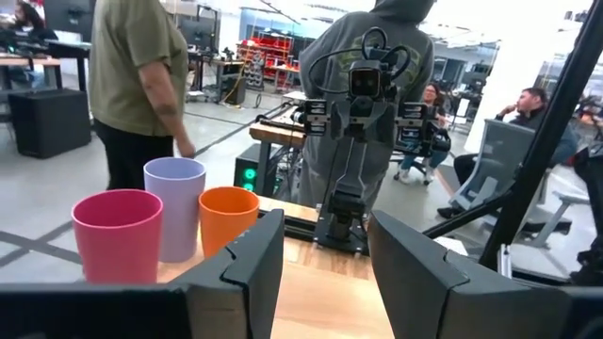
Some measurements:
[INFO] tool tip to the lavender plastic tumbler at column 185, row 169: 0.360 m
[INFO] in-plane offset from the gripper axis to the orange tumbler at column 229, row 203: 0.115 m left, 0.133 m down
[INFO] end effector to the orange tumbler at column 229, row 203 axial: 0.291 m
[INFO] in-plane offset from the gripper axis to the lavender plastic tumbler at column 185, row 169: 0.176 m left, 0.087 m down
